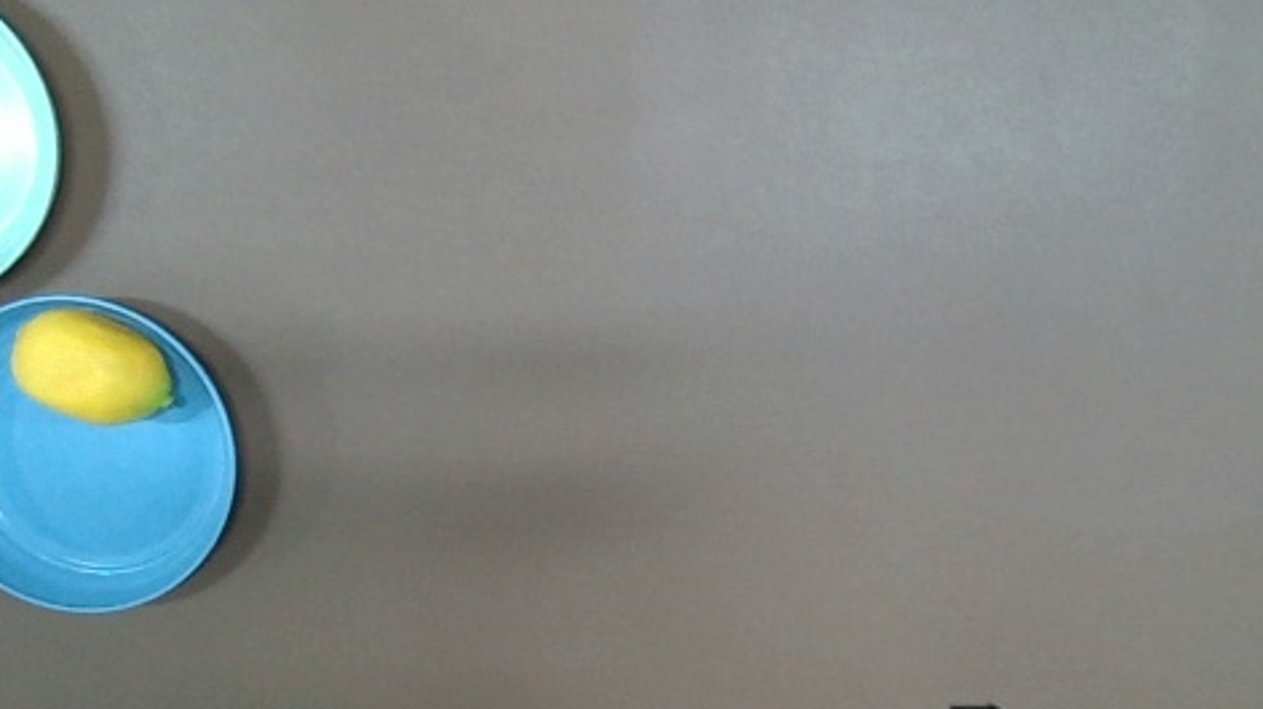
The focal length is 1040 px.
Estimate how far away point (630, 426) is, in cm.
64.4
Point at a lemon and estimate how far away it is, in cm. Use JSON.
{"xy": [86, 367], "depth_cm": 59.1}
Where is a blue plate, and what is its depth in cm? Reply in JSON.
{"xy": [81, 517], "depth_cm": 65.5}
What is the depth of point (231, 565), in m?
0.67
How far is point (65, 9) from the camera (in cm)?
62.0
